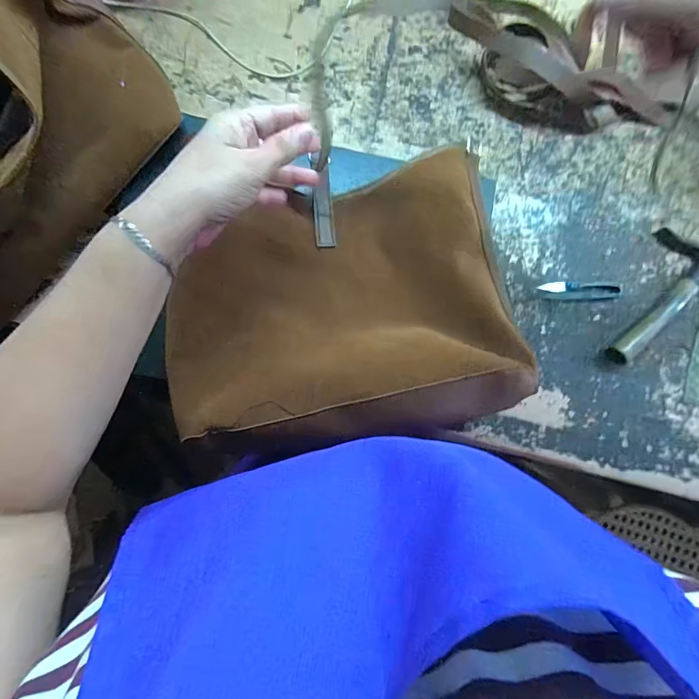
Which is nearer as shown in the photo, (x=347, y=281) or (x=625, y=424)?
(x=347, y=281)

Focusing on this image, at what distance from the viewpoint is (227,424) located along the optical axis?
31.7 centimetres

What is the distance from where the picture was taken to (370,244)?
0.407 m

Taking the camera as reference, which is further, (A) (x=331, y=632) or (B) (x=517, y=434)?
(B) (x=517, y=434)

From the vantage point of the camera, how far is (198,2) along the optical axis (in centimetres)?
50.3

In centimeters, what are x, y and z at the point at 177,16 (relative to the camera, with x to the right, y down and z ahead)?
(-21.8, -42.0, 49.5)

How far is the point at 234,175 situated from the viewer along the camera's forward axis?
251 millimetres

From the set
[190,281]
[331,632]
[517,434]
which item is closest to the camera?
[331,632]

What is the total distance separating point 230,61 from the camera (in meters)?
0.487

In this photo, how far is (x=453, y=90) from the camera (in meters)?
0.511

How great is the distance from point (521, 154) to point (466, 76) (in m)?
0.127

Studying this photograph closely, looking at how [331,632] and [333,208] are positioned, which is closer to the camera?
[331,632]

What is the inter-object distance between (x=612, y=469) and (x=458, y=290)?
28.9 cm

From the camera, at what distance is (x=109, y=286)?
0.748ft

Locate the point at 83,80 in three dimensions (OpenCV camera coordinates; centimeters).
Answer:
(-24.5, -24.8, 36.2)

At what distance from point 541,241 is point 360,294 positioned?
0.264m

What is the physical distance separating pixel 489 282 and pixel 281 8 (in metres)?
0.455

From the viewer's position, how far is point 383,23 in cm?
51.4

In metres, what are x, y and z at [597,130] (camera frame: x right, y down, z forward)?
(0.330, -0.291, 0.522)

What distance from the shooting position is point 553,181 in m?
0.505

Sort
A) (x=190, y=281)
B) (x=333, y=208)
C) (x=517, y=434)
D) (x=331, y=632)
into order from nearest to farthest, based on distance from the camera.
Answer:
(x=331, y=632) → (x=190, y=281) → (x=333, y=208) → (x=517, y=434)

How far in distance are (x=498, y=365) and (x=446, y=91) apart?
0.390 m

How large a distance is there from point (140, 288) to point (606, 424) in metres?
0.507
